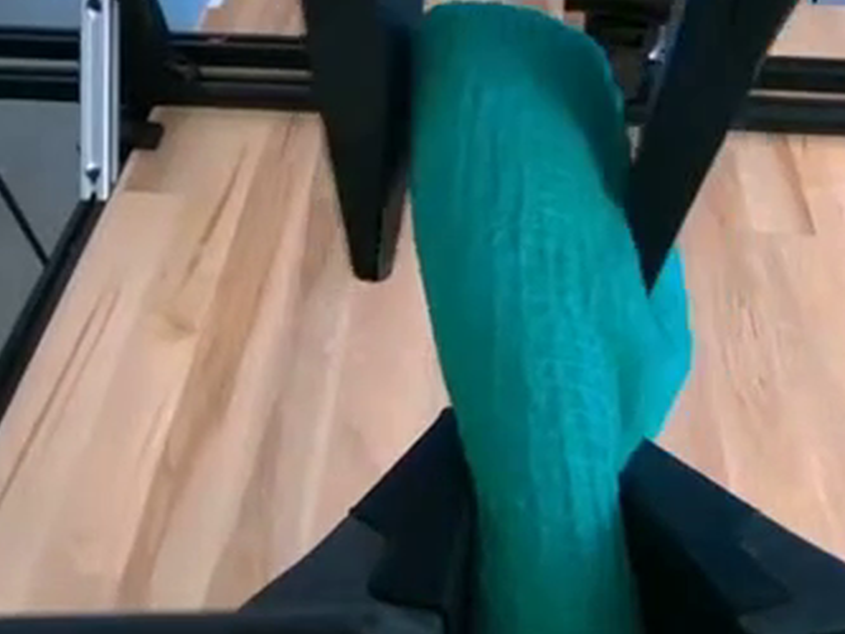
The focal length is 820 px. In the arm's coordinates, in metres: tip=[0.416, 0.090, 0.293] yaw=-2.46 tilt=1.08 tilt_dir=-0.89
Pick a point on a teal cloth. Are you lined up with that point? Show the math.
Teal cloth: pixel (562, 346)
Going straight down, the gripper lands at: (536, 440)
Error right in the picture ~ -0.001 m
Error up in the picture ~ -0.009 m (measured parallel to the ground, though from here the point appears above the landing spot)
Picture right, in the arm's axes = (cos(yaw), sin(yaw)) = (cos(-2.46), sin(-2.46)) = (-0.777, -0.630)
Picture up, in the arm's axes = (-sin(yaw), cos(yaw)) = (0.630, -0.777)
Move = error right * picture right + error up * picture up = -0.001 * (-0.777, -0.630) + (-0.009) * (0.630, -0.777) = (-0.005, 0.008) m
New position = tip + move = (0.416, 0.090) + (-0.005, 0.008) = (0.411, 0.098) m
Distance to move = sqrt((-0.005)**2 + 0.008**2) = 0.009 m
Lined up (within 0.02 m)? 0.009 < 0.02, so yes
